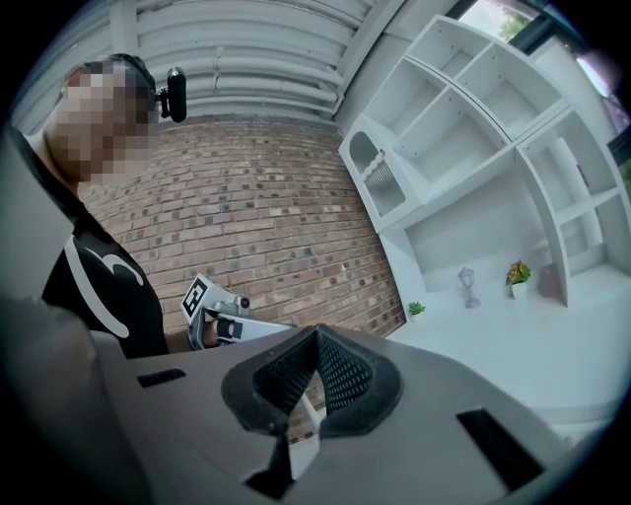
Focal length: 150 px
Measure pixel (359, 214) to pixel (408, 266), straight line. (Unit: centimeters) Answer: 45.5
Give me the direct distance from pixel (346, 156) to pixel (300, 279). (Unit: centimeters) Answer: 81.5
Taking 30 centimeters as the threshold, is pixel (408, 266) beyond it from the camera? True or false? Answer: True
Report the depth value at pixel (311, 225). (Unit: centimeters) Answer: 79.5
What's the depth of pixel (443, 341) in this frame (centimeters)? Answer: 38.2
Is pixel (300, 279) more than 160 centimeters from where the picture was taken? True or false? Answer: False
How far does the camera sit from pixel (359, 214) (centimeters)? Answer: 96.3
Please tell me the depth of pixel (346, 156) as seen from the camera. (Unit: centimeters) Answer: 86.3
